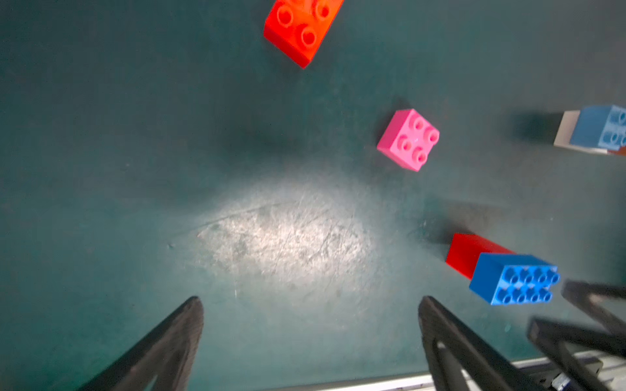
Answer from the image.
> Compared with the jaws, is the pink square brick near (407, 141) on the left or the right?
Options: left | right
right
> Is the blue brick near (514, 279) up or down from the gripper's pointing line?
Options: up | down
down
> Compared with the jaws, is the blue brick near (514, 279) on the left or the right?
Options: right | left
right
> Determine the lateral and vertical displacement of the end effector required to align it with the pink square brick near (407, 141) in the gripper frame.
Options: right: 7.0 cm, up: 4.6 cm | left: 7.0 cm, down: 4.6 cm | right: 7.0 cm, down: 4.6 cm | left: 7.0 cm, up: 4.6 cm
right: 7.0 cm, up: 4.6 cm
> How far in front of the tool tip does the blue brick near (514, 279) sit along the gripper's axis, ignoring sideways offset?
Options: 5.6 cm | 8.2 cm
5.6 cm
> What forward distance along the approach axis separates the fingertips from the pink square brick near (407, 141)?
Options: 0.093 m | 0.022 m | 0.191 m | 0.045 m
0.093 m
